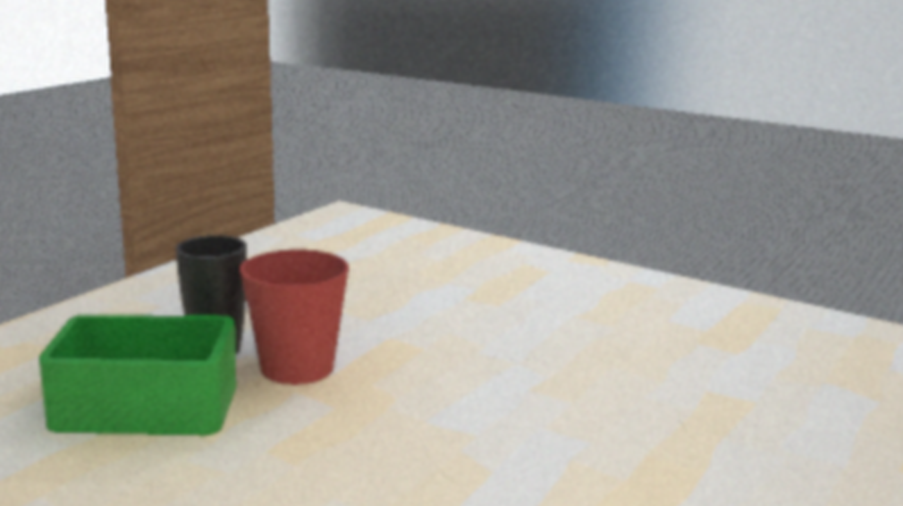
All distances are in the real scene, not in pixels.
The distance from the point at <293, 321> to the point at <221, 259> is 0.085 m.
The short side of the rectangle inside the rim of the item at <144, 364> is 0.075 m.
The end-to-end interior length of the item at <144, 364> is 0.118 m.
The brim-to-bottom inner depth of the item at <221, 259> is 0.091 m.
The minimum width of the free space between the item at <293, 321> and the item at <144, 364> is 0.017 m.
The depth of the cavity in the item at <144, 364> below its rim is 0.050 m.
